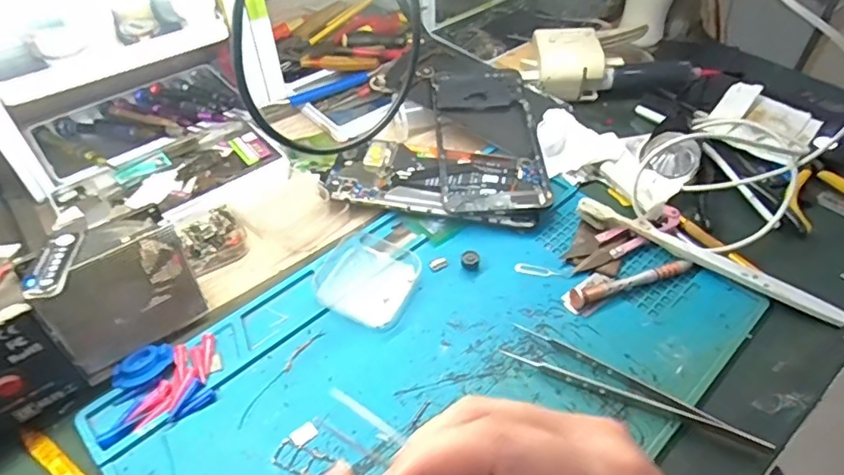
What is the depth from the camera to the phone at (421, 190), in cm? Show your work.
Opposite edges: (326, 171), (552, 202)
True size across the view ~ 18.7 cm
Size in the image = sqrt((552 - 326)**2 + (202 - 171)**2) = 228 px
Focal length ~ 550 px
Distance = focal length * true size / size in the image = 550 * 18.7 / 228 = 45.1 cm
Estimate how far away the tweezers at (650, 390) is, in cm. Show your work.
Opposite edges: (498, 346), (760, 447)
True size across the view ~ 16.6 cm
Size in the image = sqrt((760 - 498)**2 + (447 - 346)**2) = 281 px
Distance = focal length * true size / size in the image = 550 * 16.6 / 281 = 32.5 cm
